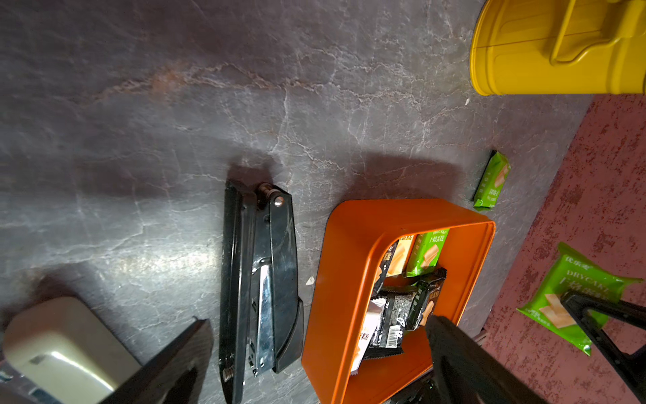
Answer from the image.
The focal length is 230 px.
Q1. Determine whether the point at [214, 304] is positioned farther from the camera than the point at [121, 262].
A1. yes

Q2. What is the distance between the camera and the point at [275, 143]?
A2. 14.9 cm

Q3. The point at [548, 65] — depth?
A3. 17.8 cm

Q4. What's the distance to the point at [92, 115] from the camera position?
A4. 10.1 cm

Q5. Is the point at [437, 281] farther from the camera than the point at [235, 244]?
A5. yes

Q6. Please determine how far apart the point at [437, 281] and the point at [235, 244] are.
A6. 25.0 cm

